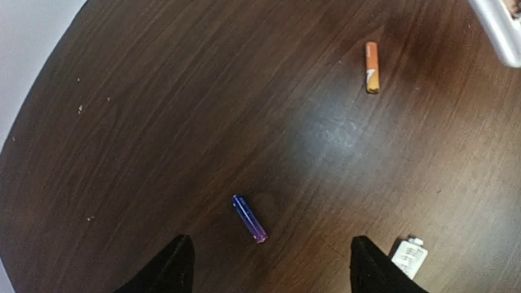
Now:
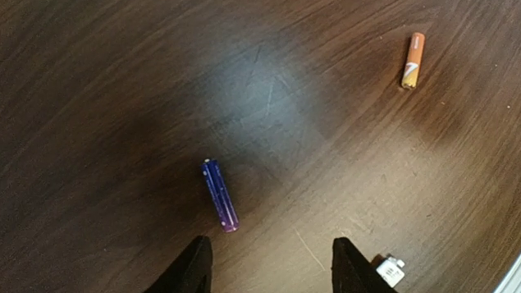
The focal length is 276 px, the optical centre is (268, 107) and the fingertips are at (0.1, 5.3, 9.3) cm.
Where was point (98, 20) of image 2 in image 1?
[147, 127]
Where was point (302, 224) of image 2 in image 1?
[319, 225]
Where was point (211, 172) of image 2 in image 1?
[238, 203]
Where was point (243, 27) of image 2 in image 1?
[235, 101]
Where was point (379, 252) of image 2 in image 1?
[398, 235]
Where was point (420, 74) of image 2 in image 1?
[383, 75]
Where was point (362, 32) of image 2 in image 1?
[323, 64]
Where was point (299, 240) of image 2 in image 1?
[320, 238]
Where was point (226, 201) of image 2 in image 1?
[252, 220]
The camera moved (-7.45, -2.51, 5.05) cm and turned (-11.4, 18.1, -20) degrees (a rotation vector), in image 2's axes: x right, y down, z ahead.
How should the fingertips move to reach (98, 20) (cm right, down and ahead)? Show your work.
In image 1: (147, 127)
Lens distortion: too large to triangulate
Estimated depth ≈ 15.9 cm
Right of the camera ≈ -11.7 cm
Down from the camera ≈ -5.9 cm
From the fingertips = (right, down, depth) − fingertips = (-11.7, -5.9, 15.9) − (0.1, 5.3, 9.3) = (-11.8, -11.2, 6.6) cm
Would the fingertips close on that exact spot? no
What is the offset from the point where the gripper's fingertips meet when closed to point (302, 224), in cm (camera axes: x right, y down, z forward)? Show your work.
In image 1: (319, 225)
Lens distortion: small
Without the rotation = (319, 225) rotated by (11.4, -18.1, 20) degrees = (200, 161)
Disparity in x = 200 − 302 = -102 px
Pixels from centre = 200 − 268 = -68 px
Depth = (focal length × move right − pixels from centre × move ahead) / disparity = (276 × (-7.45) − (-68) × 5.05) / (-102) = (-2056.2 − (-343.4)) / (-102) = -1712.8 / (-102) = 16.8 cm
Right of the camera ≈ 2.2 cm
Down from the camera ≈ 7.6 cm
From the fingertips = (right, down, depth) − fingertips = (2.2, 7.6, 16.8) − (0.1, 5.3, 9.3) = (2.1, 2.3, 7.5) cm
Would the fingertips close on that exact spot? no
